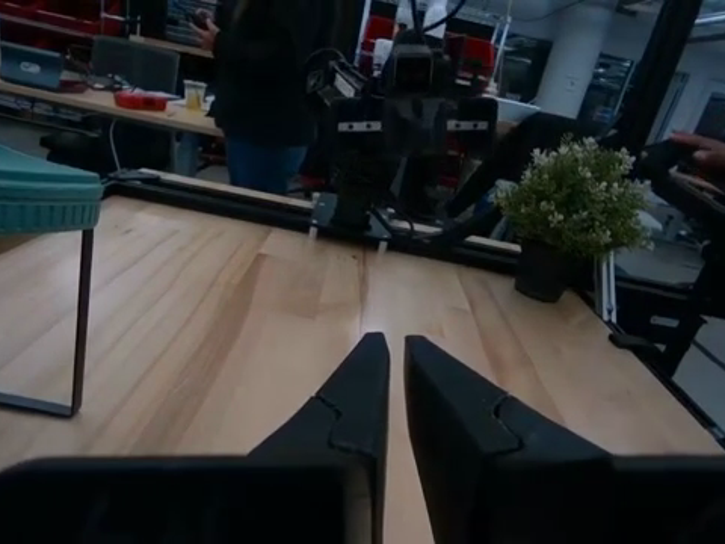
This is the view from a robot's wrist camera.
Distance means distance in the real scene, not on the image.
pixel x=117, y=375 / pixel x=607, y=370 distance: 51.7 centimeters
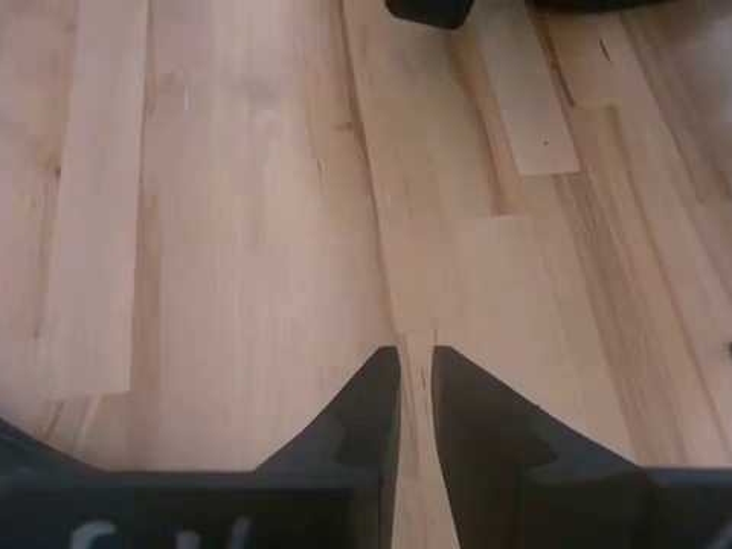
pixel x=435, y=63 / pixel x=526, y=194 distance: 11.7 centimeters
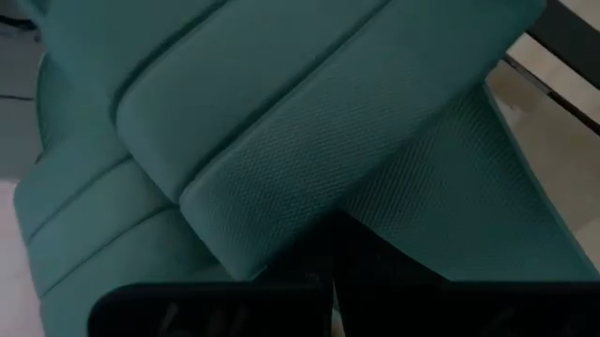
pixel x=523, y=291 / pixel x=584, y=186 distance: 27.9 centimeters
